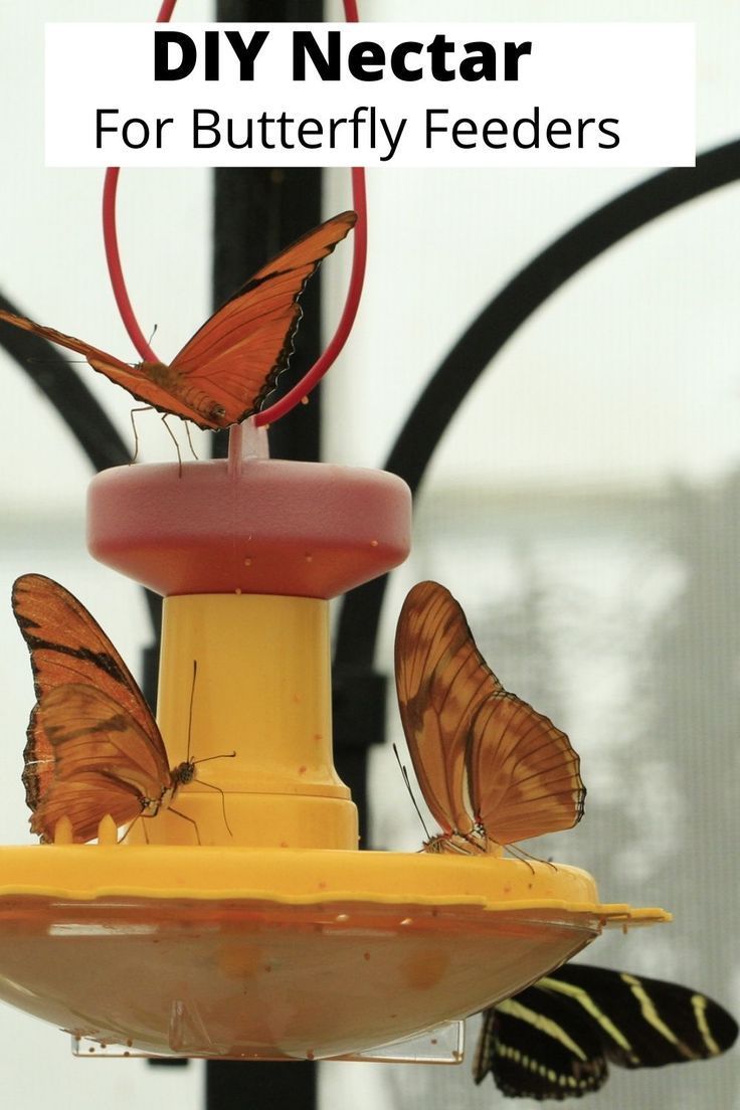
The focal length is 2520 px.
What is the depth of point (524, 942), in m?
0.379
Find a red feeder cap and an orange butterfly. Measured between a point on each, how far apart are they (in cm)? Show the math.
Red feeder cap: pixel (249, 526), depth ≈ 40.3 cm
Orange butterfly: pixel (476, 737), depth ≈ 39.6 cm
Difference in the image plane ≈ 4.9 cm
Depth difference = 40.3 - 39.6 = 0.7 cm
Distance = √(difference in the image plane² + depth difference²) = √(4.9² + 0.7²) = 4.9 cm
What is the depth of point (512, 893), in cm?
36.8
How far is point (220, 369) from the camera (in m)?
0.399
